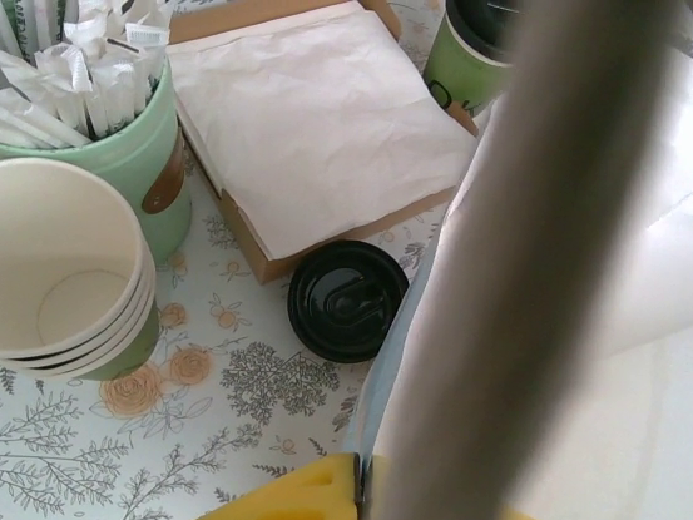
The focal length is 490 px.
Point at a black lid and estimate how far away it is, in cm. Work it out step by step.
Position in the image: (350, 285)
Opposite edges: (318, 354), (366, 245)
Size in the image = √((366 − 318)² + (354 − 245)²) = 119 px
Actual size ≈ 8.9 cm
Distance from the camera = focal length × actual size / size in the image = 490 × 8.9 / 119 = 36.6 cm
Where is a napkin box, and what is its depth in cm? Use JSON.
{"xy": [196, 21], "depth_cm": 38.2}
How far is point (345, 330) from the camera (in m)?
0.360
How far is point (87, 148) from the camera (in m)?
0.219
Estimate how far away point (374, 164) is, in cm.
37.9
